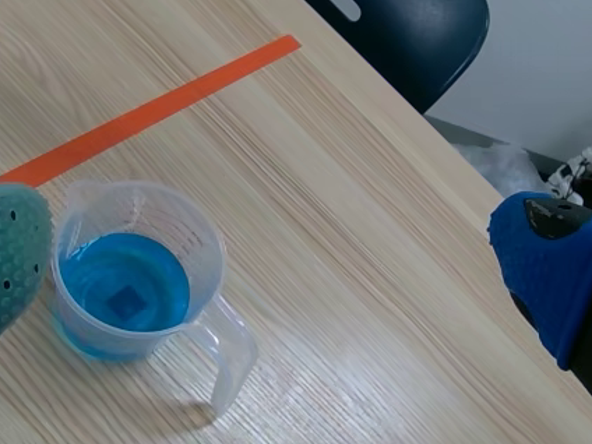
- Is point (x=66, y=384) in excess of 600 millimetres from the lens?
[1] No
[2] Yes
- [1]
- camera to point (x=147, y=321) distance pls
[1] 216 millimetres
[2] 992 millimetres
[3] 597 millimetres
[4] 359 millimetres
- [4]
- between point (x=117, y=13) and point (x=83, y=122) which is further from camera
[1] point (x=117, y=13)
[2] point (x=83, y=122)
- [1]
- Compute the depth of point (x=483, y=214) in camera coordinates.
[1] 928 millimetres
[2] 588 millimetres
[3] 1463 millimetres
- [2]
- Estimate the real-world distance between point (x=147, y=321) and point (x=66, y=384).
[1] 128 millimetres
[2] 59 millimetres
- [2]
